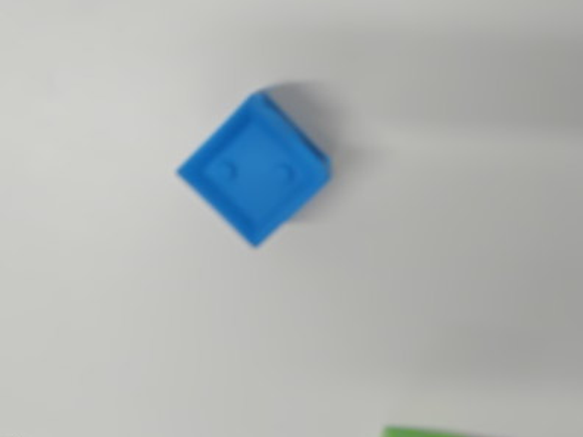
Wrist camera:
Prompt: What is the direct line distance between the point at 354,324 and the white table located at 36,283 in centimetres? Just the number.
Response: 18.2

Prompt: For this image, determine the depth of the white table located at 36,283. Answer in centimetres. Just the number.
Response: 43.4

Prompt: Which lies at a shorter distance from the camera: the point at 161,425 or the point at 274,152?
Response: point at 274,152

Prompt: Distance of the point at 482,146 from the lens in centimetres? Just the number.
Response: 40.5

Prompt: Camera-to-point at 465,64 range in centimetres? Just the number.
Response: 39.7

